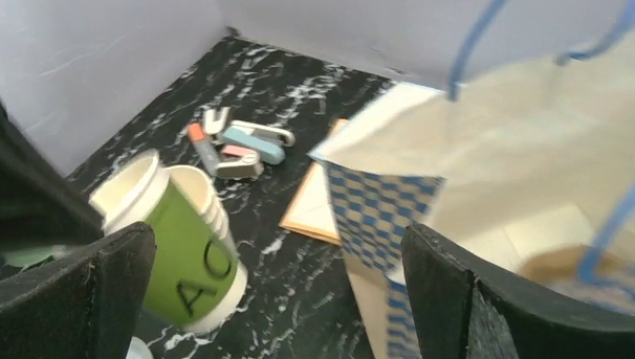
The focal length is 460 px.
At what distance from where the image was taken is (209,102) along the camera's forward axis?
0.79m

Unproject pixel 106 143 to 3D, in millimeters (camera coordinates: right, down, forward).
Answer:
(-360, -61, 756)

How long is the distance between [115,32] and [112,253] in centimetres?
74.0

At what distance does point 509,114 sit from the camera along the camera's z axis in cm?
33.5

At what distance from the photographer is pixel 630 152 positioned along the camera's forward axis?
403 mm

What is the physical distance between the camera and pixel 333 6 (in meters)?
0.75

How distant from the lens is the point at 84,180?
0.71m

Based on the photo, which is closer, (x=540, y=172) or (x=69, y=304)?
(x=69, y=304)

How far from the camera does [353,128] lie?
0.68 m

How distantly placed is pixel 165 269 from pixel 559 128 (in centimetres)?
31.2

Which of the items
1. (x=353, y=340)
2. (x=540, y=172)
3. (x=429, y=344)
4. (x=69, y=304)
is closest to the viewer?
(x=69, y=304)

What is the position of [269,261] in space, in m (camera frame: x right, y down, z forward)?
(-0.060, 0.102, 0.567)

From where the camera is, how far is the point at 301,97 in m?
0.76

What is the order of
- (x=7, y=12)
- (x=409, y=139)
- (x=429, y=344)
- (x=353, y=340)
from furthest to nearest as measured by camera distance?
(x=7, y=12)
(x=353, y=340)
(x=409, y=139)
(x=429, y=344)

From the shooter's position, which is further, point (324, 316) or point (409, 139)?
point (324, 316)

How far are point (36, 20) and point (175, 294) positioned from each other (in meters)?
0.56

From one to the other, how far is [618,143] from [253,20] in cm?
68.1

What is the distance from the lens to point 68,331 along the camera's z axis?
0.09m

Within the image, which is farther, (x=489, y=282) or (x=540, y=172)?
(x=540, y=172)

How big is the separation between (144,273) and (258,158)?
20.20 inches

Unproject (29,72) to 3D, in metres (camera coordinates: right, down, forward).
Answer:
(-0.427, -0.158, 0.650)

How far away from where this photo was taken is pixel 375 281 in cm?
45.9

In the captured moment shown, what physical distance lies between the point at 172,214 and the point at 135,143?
52.0 cm
